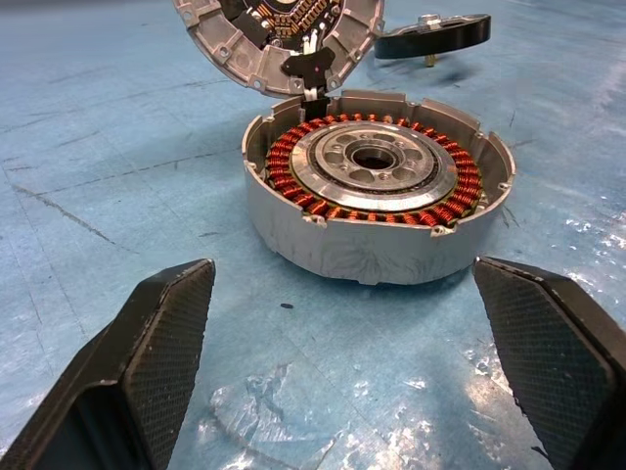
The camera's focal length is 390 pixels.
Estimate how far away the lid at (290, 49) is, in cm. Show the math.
True size: about 7.3 cm
Endpoints: (201, 49), (368, 49)
Apparent size = 368 - 201 = 167 px
Depth = focal length * true size / apparent size = 390 * 7.3 / 167 = 17.0 cm
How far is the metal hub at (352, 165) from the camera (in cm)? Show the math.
True size: about 6.0 cm
Endpoints: (291, 162), (456, 170)
Apparent size = sqrt((456 - 291)^2 + (170 - 162)^2) = 165 px
Depth = focal length * true size / apparent size = 390 * 6.0 / 165 = 14.2 cm
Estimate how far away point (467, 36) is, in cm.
25.5
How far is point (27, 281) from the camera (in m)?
0.129
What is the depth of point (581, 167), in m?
0.194
